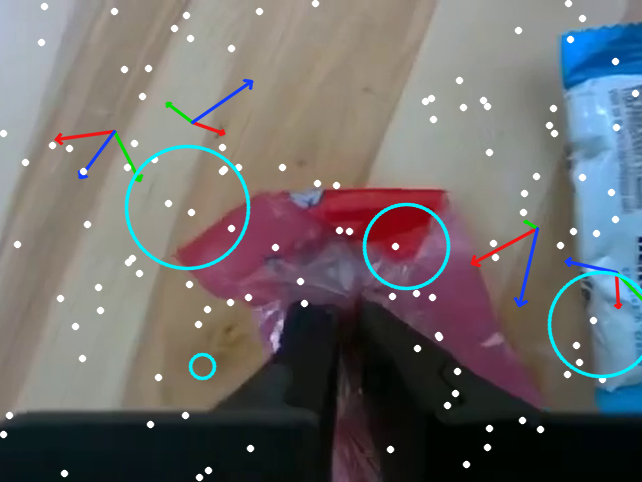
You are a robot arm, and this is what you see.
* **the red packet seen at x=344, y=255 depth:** 0.108 m
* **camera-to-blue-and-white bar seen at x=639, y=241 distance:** 0.097 m
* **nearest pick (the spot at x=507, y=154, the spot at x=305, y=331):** the spot at x=305, y=331
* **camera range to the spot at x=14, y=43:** 0.108 m
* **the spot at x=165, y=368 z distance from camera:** 0.116 m
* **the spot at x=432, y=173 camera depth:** 0.110 m
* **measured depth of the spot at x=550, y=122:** 0.108 m
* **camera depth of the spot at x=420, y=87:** 0.108 m
